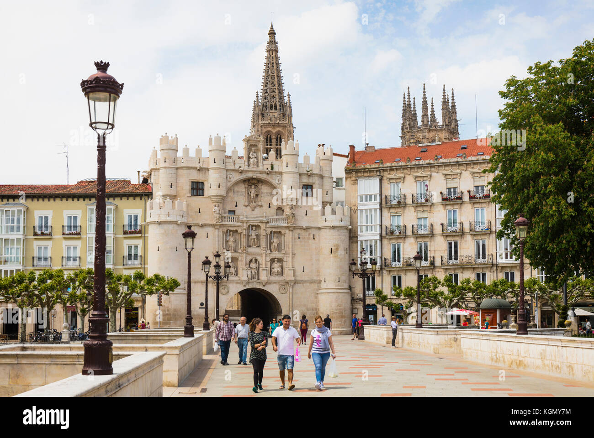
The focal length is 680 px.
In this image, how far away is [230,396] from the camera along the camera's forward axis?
1342 centimetres

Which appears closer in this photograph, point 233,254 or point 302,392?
point 302,392

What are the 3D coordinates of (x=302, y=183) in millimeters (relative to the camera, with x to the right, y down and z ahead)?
(562, -3482, 67000)

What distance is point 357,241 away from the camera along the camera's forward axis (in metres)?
67.2

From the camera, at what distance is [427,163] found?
208 ft

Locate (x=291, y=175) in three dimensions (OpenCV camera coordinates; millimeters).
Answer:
(-550, -4158, 65625)

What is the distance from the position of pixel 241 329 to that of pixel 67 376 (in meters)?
10.4

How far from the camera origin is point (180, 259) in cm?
6075

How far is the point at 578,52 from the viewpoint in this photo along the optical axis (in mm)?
26359

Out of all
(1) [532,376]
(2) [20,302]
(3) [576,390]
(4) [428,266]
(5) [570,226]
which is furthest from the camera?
(4) [428,266]

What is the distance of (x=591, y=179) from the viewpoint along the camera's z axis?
25.1 meters

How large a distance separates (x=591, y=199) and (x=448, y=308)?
1163 inches

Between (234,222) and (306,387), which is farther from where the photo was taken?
(234,222)

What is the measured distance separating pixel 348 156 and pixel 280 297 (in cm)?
1883

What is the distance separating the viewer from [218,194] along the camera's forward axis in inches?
2477

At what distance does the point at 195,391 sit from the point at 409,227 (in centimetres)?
5105

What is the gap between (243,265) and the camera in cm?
6291

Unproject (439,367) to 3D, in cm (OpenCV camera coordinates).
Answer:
(425, 442, 2027)

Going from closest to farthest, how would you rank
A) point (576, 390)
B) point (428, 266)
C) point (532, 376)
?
point (576, 390) < point (532, 376) < point (428, 266)

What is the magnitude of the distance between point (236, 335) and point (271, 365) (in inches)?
61.6

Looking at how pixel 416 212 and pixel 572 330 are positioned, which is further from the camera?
pixel 416 212

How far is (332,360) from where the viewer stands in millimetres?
15172
